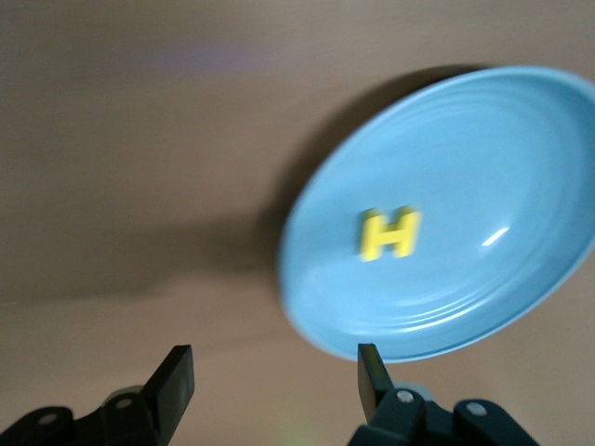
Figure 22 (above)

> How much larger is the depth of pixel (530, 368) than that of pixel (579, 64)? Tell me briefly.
Something like 17.2 centimeters.
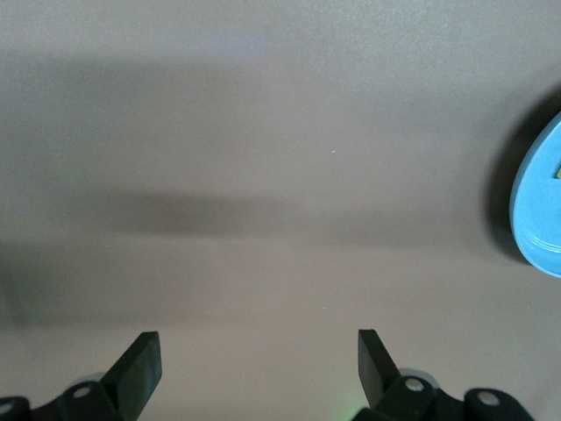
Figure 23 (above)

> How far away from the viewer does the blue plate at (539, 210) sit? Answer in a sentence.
It's 30.2 centimeters away.
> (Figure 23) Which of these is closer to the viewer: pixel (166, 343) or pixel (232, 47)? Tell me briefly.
Pixel (232, 47), I think.
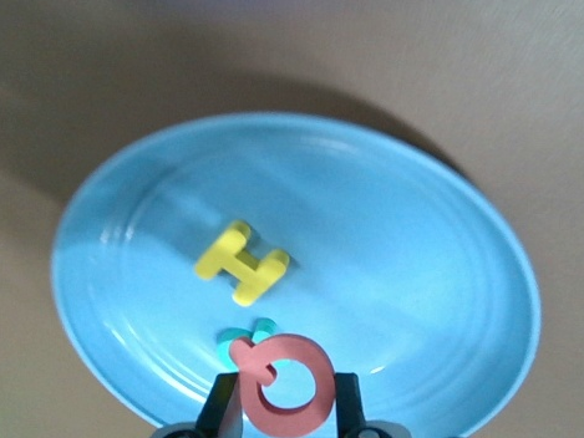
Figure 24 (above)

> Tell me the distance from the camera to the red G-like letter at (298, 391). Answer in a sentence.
The red G-like letter at (298, 391) sits about 24.3 centimeters away.
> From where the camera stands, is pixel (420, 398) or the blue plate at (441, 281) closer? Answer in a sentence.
The blue plate at (441, 281) is in front.
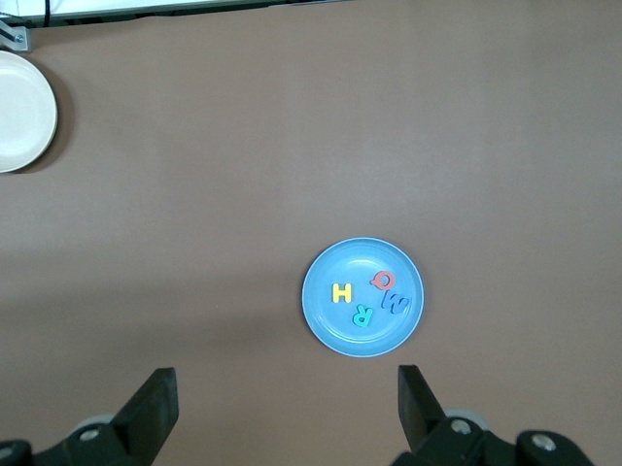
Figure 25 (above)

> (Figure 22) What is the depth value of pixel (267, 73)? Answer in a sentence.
I'd estimate 15.3 centimeters.
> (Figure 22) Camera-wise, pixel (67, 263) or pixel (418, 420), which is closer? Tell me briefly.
Should be pixel (418, 420).
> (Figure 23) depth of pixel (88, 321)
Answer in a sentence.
The depth is 32.7 centimeters.
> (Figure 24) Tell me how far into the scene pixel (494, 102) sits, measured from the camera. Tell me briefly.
Somewhere near 15.9 centimeters.
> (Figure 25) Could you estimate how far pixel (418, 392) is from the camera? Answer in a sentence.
It's 12.3 centimeters away.
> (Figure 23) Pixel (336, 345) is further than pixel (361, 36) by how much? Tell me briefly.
13.2 centimeters, approximately.
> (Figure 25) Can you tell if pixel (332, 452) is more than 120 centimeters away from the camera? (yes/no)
No
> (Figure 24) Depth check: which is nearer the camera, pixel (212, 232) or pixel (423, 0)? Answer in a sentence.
Pixel (423, 0) is nearer.
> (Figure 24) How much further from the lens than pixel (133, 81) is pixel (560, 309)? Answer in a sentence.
That's about 2.8 centimeters.
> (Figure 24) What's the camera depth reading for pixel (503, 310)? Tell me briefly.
Close to 18.8 centimeters.
